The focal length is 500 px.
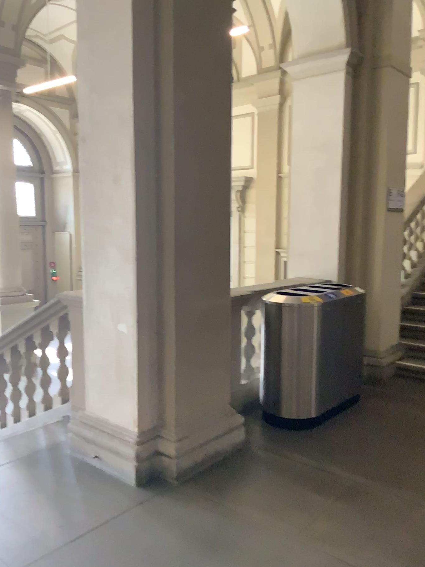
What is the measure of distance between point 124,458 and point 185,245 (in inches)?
54.0

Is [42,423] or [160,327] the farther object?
[42,423]

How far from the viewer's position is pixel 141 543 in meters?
2.46

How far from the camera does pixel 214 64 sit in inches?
124

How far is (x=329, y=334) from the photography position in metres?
3.89

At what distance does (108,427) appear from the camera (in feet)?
10.7

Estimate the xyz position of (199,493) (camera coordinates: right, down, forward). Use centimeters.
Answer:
(-7, 122, 292)

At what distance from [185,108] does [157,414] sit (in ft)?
6.32

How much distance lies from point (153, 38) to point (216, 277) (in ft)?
4.93

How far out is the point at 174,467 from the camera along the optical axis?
3.06 m

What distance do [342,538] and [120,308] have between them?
5.76 feet

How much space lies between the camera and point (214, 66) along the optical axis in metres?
3.14

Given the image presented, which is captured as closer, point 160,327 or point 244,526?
point 244,526

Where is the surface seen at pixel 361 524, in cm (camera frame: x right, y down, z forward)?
(78, 125, 261)

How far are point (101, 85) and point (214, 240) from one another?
3.84ft

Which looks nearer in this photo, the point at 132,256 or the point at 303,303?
the point at 132,256

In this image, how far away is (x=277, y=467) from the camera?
3.22 m

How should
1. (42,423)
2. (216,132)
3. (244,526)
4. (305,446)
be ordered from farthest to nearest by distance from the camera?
1. (42,423)
2. (305,446)
3. (216,132)
4. (244,526)

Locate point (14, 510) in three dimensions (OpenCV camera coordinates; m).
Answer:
(-1.07, 1.23, 2.73)

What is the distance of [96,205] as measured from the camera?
319 centimetres

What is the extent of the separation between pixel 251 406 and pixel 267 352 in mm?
548

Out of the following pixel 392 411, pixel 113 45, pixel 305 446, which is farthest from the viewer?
pixel 392 411

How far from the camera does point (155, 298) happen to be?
10.2 feet
